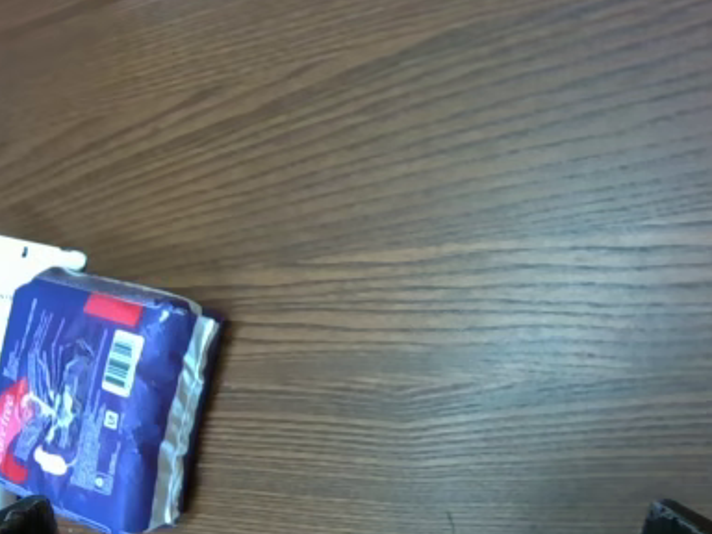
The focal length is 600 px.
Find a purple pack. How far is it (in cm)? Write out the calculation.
Pixel: (110, 347)
Edges: (71, 519), (123, 283)
Size in the image = sqrt((123 - 71)**2 + (519 - 283)**2) = 242 px
Real size ~ 13.1 cm
Distance from the camera = focal length * real size / size in the image = 600 * 13.1 / 242 = 32.5 cm
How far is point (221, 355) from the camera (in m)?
0.363
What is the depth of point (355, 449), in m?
0.326
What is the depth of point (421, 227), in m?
0.325
